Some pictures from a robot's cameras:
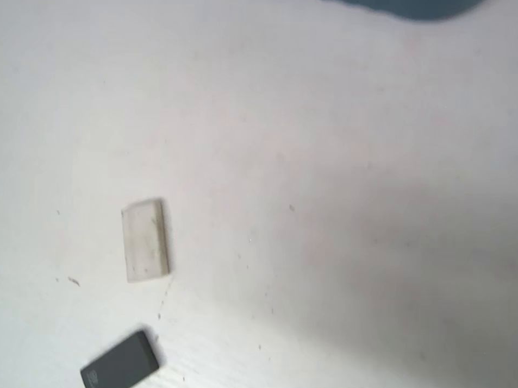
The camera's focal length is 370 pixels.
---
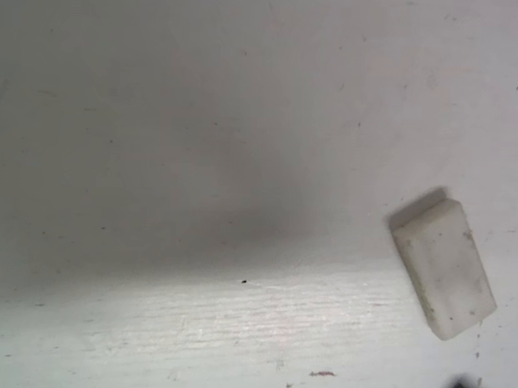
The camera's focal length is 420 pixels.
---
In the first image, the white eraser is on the left.
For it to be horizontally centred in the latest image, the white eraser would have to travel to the left.
